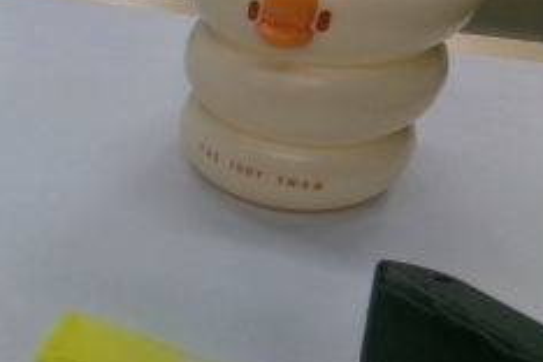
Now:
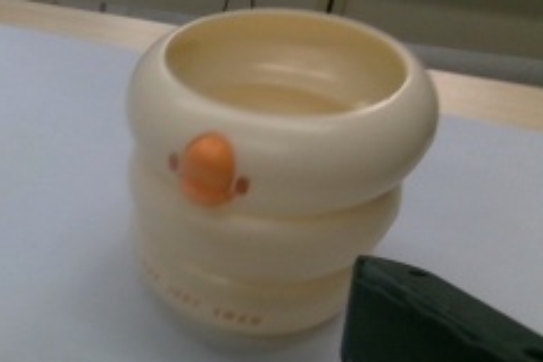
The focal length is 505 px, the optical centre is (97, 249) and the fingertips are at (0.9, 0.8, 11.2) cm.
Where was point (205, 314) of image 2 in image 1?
[266, 185]
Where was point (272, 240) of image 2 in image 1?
[342, 91]
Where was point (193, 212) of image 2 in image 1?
[260, 73]
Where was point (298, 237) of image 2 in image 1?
[366, 87]
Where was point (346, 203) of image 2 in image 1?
[413, 46]
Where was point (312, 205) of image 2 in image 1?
[384, 46]
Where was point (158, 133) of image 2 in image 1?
out of view
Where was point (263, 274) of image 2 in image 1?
[330, 130]
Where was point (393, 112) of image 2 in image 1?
out of view
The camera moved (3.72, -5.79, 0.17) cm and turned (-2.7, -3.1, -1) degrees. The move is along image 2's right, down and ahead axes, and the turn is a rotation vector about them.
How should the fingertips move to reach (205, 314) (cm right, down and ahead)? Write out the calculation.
Match in image 1: (266, 185)
Lens distortion: small
Without the rotation = (266, 185) rotated by (2.7, 3.1, 1) degrees = (300, 162)
Shift in y = 162 - 314 = -152 px
Pixels from centre = 162 - 249 = -87 px
Depth = (focal length * move down - pixels from centre * move ahead) / shift = (505 * (-5.79) - (-87) * 0.17) / (-152) = (-2923.95 - (-14.79)) / (-152) = -2909.16 / (-152) = 19.1 cm
Right of the camera = (x - centre x) * depth / focal length = (205 - 97) * 19.1 / 505 = 4.1 cm
Down from the camera = (y - centre y) * depth / focal length = (314 - 249) * 19.1 / 505 = 2.5 cm
From the fingertips = (right, down, depth) - fingertips = (4.1, 2.5, 19.1) - (0.9, 0.8, 11.2) = (3.2, 1.7, 7.9) cm
Between the fingers? no
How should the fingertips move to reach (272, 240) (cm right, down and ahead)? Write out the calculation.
Match in image 1: (342, 91)
Lens distortion: small
Without the rotation = (342, 91) rotated by (2.7, 3.1, 1) degrees = (384, 64)
Shift in y = 64 - 240 = -176 px
Pixels from centre = 64 - 249 = -185 px
Depth = (focal length * move down - pixels from centre * move ahead) / shift = (505 * (-5.79) - (-185) * 0.17) / (-176) = (-2923.95 - (-31.45)) / (-176) = -2892.5 / (-176) = 16.4 cm
Right of the camera = (x - centre x) * depth / focal length = (272 - 97) * 16.4 / 505 = 5.7 cm
Down from the camera = (y - centre y) * depth / focal length = (240 - 249) * 16.4 / 505 = -0.3 cm
From the fingertips = (right, down, depth) - fingertips = (5.7, -0.3, 16.4) - (0.9, 0.8, 11.2) = (4.8, -1.1, 5.2) cm
Between the fingers? no
